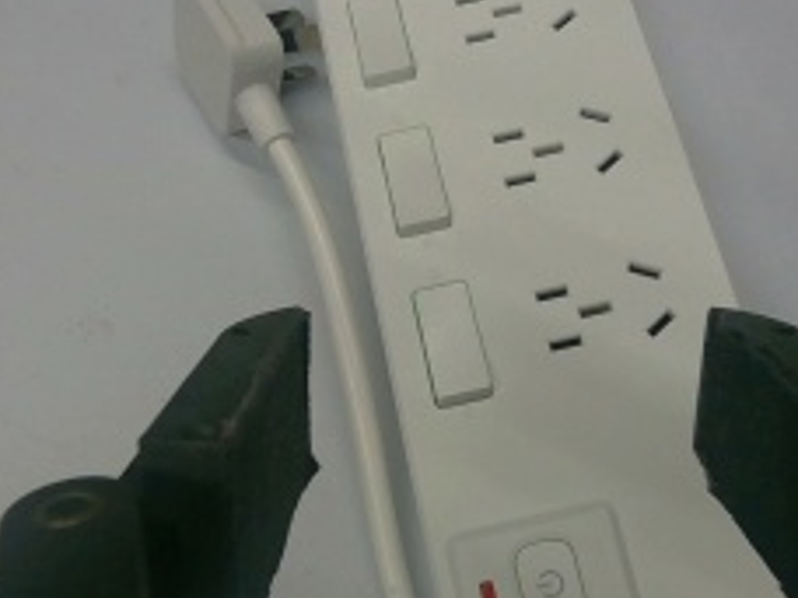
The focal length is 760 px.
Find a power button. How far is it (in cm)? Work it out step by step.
Position in the image: (544, 585)
Edge pixels: (523, 591), (578, 577)
Apparent size = √((578 − 523)² + (591 − 577)²) = 57 px
Real size ≈ 1.2 cm
Depth = focal length × real size ÷ apparent size = 760 × 1.2 ÷ 57 = 16.0 cm
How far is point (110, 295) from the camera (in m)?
0.218
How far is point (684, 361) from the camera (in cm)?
17.8
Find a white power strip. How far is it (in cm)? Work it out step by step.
Position in the image: (519, 281)
Edge pixels: (375, 306), (711, 237)
Apparent size = √((711 − 375)² + (306 − 237)²) = 343 px
Real size ≈ 8.4 cm
Depth = focal length × real size ÷ apparent size = 760 × 8.4 ÷ 343 = 18.6 cm
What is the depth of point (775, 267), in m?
0.207
